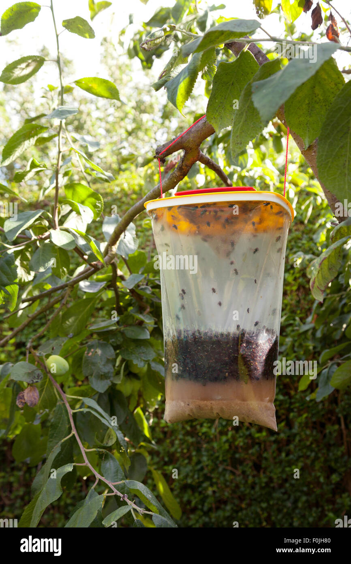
1. Not the pixel distance, the real one: how far is the red lid near [217, 190] from the plastic fly trap bag near [221, 300] in cm? Leave out the unit.
13.6
2. Find the distance between the red lid and the camera. (Unit: cm) Leave out the unit.
79.2
3. How long is the plastic fly trap bag near [221, 300] please in cm? Leave out the unit.
27.6
4. depth from camera for the plastic fly trap bag near [221, 300]
(Unit: cm) Leave out the unit.
78.4
